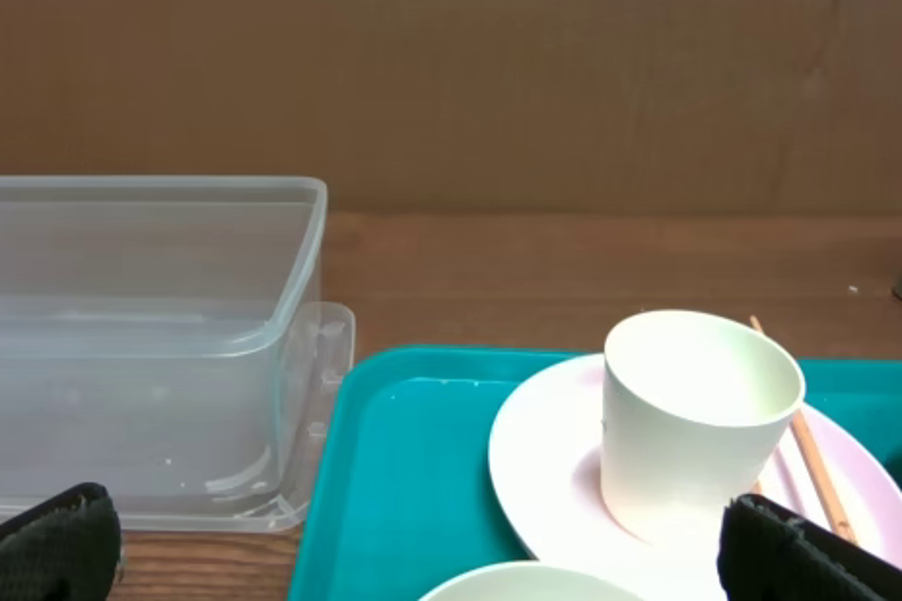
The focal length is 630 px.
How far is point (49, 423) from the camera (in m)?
0.267
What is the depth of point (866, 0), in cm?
51.5
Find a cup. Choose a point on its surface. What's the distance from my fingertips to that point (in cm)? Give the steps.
Where the fingertips would meet: pixel (415, 519), depth ≈ 9.5 cm
Cup: pixel (696, 421), depth ≈ 22.6 cm
Ahead = object depth - fingertip depth = 22.6 - 9.5 = 13.1 cm
Right of the fingertips ≈ 10.0 cm
Down from the fingertips ≈ 1.1 cm
Distance = √(ahead² + right² + down²) = √(13.1² + 10.0² + 1.1²) = 16.5 cm
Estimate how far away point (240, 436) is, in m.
0.283
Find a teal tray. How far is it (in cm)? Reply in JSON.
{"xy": [403, 469], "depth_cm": 32.5}
